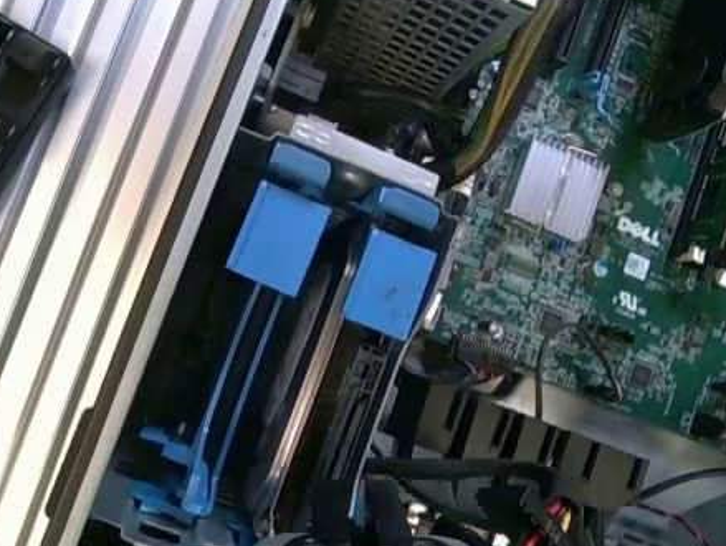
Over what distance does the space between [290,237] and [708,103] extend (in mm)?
216

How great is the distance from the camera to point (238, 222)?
18.6 centimetres

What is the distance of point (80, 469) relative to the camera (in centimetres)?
15.1

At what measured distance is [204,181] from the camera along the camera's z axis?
0.533 feet

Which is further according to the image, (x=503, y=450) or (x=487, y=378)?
(x=487, y=378)

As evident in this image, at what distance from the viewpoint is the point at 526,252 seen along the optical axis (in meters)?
0.347

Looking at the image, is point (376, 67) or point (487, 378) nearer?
point (376, 67)

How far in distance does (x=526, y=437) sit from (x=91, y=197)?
23.4 centimetres

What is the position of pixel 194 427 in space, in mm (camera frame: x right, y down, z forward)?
(-55, 50, 206)

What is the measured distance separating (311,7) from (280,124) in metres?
0.037

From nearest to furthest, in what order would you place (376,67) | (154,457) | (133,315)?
(133,315) → (154,457) → (376,67)

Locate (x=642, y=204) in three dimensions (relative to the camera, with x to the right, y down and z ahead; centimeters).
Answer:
(14.9, -3.6, 36.4)

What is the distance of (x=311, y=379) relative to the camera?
0.613 ft

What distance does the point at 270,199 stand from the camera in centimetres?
17.9

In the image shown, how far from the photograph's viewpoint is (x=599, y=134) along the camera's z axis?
360mm

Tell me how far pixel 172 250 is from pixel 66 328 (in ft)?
0.613

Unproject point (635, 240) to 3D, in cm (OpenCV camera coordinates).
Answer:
(14.5, -1.7, 36.2)

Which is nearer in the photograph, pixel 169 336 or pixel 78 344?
pixel 169 336

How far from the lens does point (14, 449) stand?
0.305m

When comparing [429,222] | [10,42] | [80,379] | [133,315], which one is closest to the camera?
[133,315]

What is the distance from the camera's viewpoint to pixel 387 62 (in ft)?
0.819

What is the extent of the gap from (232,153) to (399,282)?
0.196 feet
